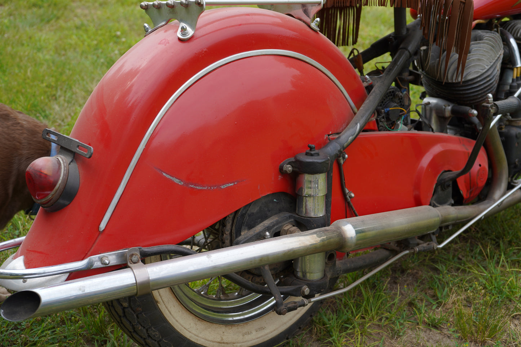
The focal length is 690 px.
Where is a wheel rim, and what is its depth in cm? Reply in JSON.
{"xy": [219, 297], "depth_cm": 169.1}
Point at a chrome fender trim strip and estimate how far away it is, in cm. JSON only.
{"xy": [188, 85], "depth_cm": 136.2}
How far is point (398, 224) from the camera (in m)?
1.486
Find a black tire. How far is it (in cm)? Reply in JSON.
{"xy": [213, 309], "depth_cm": 160.2}
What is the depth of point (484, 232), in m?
2.173
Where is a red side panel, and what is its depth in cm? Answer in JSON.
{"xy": [405, 170], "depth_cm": 167.9}
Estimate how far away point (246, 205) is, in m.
1.456
